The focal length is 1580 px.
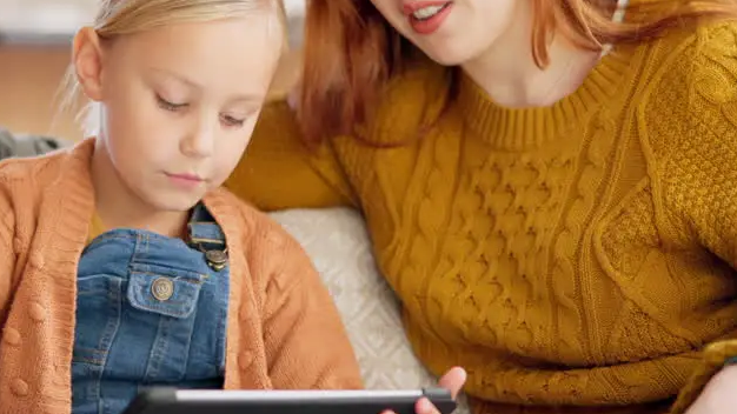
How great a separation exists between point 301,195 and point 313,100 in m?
0.11

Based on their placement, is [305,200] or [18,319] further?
[305,200]

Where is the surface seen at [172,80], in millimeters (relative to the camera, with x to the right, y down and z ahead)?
(-178, -115, 1424)

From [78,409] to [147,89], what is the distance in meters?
0.30

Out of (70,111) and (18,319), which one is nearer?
(18,319)

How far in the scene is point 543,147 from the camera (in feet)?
5.33

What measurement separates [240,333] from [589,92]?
43cm

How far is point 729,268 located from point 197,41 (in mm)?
565

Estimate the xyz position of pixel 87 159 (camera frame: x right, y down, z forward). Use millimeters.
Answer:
(-279, -47, 1553)

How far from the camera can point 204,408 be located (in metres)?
1.20

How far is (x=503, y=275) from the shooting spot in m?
1.62

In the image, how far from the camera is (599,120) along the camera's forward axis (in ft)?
5.22

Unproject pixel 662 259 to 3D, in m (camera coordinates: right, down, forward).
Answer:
(0.28, 0.05, 1.55)

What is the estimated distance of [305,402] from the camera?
125cm

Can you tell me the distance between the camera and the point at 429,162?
5.61ft

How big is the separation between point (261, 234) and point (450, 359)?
246 mm

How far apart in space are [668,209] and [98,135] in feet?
1.82

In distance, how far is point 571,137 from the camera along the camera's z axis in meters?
1.61

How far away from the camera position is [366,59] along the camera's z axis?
1.74 metres

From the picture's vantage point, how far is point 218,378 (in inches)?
59.2
